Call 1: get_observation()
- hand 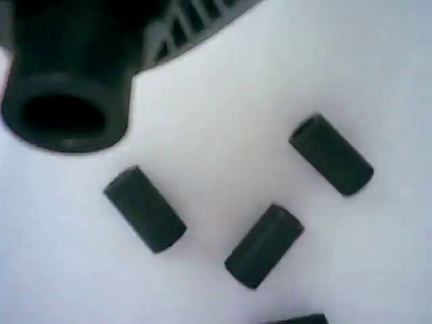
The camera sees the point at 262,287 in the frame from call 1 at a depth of 26.9 cm.
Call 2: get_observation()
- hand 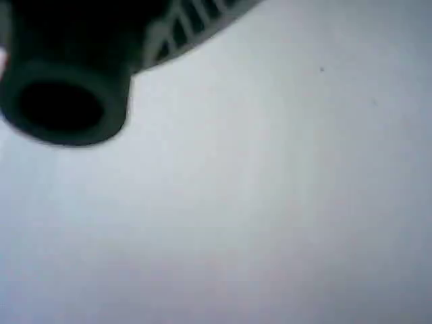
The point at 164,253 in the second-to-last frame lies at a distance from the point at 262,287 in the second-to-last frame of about 9.1 cm.
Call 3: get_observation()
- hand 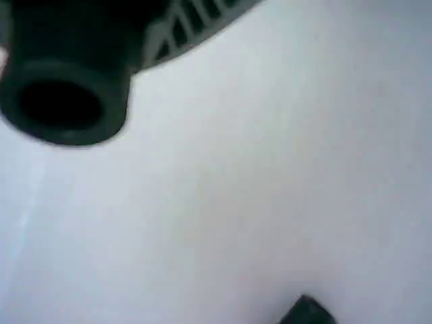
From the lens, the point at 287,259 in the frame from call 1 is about 27.6 cm away.
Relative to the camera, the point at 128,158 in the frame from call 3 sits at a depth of 27.9 cm.
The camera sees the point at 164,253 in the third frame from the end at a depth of 27.3 cm.
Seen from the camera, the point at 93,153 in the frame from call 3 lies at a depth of 27.9 cm.
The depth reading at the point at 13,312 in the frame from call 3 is 24.4 cm.
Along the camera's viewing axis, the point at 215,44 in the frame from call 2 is 19.4 cm out.
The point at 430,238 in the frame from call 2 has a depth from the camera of 22.0 cm.
